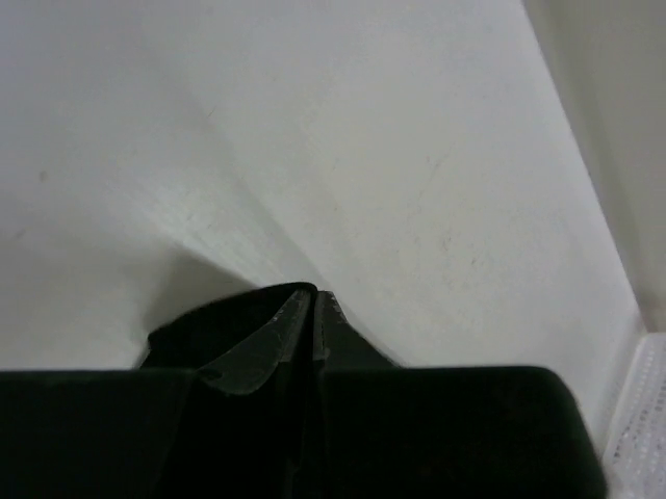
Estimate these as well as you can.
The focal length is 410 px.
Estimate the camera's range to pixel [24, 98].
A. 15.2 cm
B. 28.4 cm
A.
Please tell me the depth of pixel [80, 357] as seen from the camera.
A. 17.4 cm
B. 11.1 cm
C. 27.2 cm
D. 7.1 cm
A.
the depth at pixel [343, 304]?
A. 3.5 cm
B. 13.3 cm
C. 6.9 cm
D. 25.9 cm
D.
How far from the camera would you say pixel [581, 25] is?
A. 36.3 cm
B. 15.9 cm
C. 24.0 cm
A.
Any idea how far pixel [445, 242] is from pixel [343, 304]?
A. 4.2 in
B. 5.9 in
A.
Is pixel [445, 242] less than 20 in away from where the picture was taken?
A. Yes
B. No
A.
